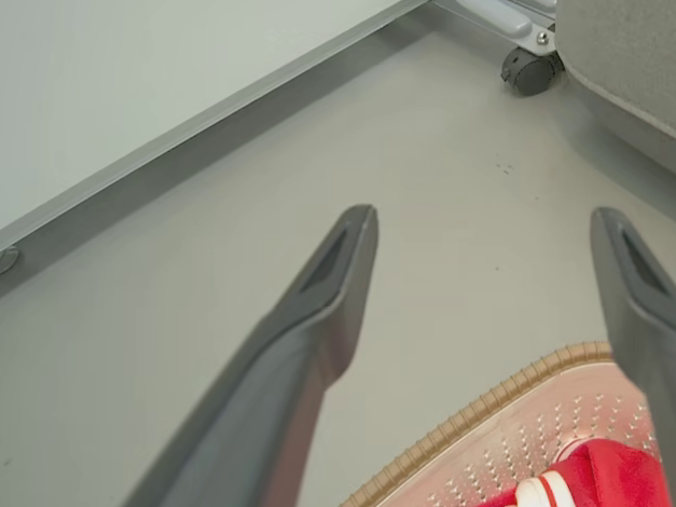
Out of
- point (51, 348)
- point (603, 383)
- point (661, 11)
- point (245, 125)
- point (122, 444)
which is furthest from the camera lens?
point (245, 125)

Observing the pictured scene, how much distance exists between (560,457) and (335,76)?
540mm

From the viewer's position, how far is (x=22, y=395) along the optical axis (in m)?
0.56

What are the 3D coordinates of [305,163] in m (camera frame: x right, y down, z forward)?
(-0.035, -0.103, 0.623)

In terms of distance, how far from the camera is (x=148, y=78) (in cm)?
54.4

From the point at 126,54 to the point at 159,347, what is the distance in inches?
10.62

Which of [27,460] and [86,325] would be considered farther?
[86,325]

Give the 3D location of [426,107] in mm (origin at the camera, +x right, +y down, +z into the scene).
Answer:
(105, -176, 623)

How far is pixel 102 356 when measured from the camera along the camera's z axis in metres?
0.56

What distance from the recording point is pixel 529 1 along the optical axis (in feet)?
1.98

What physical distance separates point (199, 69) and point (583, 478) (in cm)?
50.1

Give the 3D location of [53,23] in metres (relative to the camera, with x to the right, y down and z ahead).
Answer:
(-0.231, -0.191, 0.476)

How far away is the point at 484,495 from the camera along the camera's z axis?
0.34m

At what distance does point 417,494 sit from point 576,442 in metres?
0.11

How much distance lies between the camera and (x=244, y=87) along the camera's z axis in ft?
1.98

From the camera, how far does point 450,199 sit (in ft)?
1.77

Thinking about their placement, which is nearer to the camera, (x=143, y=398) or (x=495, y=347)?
(x=495, y=347)

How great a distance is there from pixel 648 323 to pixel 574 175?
490 millimetres

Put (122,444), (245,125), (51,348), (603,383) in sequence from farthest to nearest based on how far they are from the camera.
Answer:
(245,125), (51,348), (122,444), (603,383)

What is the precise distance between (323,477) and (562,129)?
41.5 cm

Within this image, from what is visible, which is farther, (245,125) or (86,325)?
(245,125)

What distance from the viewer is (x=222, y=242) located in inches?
23.27

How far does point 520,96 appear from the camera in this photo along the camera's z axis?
0.59m
